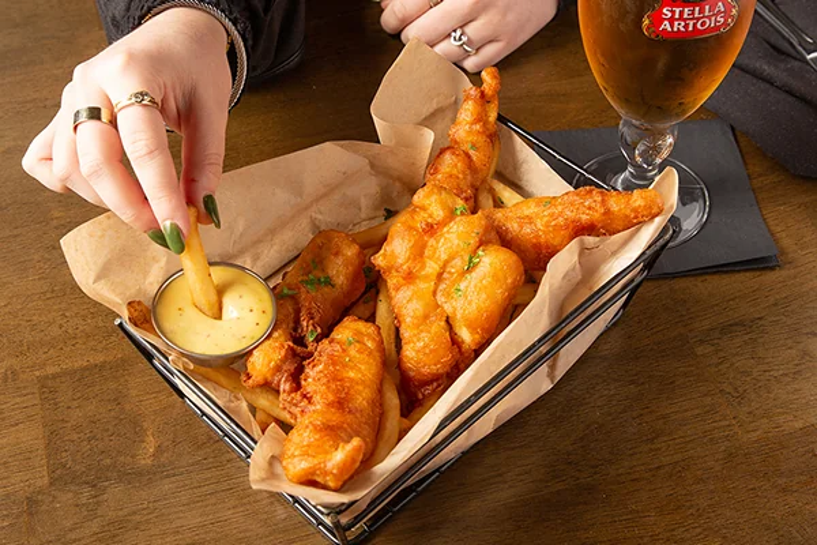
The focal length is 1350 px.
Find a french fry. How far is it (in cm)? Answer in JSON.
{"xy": [199, 270], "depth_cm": 63.3}
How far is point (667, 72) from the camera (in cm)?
67.5
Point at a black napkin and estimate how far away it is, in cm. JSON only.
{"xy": [725, 188], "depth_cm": 78.0}
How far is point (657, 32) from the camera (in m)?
0.65
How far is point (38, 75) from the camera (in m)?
0.86
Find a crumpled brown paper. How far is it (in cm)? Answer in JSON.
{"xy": [346, 206], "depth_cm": 74.3}
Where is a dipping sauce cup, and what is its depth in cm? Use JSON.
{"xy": [207, 330], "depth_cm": 64.7}
